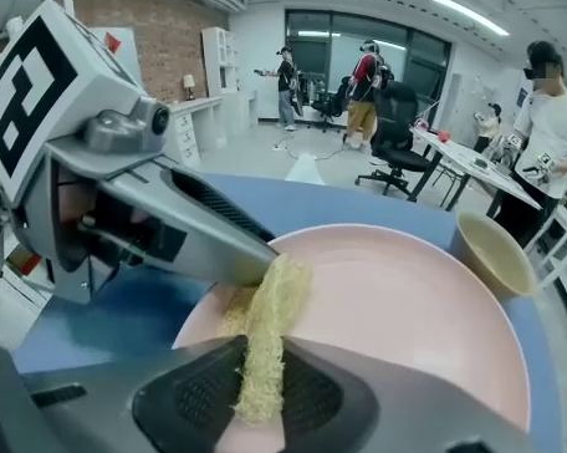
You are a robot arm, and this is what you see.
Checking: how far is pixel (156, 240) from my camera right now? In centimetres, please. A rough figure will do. I'd say 8 cm.
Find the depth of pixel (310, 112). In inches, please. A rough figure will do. I'd estimate 149 in.
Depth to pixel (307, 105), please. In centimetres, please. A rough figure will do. Maybe 379 cm.
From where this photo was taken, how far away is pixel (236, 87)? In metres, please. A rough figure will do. Its depth is about 3.27 m.
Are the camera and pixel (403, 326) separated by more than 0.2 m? No
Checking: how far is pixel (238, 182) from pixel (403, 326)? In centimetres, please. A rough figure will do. roughly 27 cm
